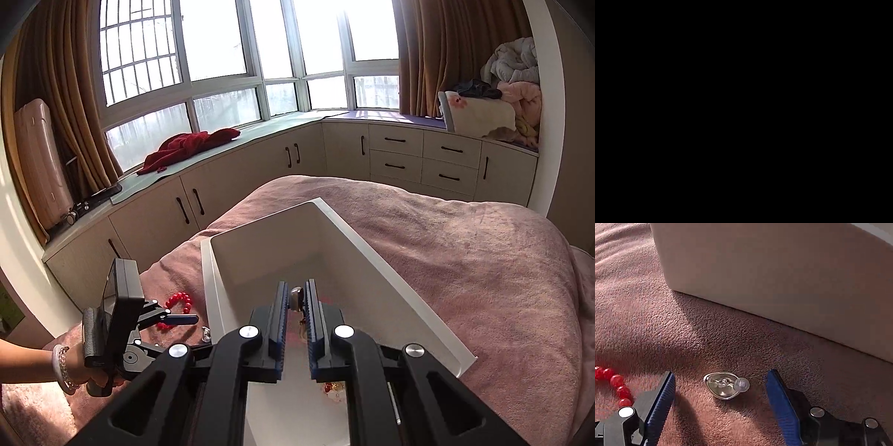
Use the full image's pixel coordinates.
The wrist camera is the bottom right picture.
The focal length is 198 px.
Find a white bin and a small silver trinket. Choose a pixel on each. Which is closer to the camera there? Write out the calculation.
White bin: at (780, 258), depth ≈ 9.9 cm
Small silver trinket: at (724, 386), depth ≈ 12.4 cm
Depths: 9.9 < 12.4
Answer: white bin
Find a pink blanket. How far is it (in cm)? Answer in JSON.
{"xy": [613, 303], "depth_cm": 15.9}
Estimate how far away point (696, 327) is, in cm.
14.7
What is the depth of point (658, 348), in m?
0.138
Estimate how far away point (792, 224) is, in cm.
7.8
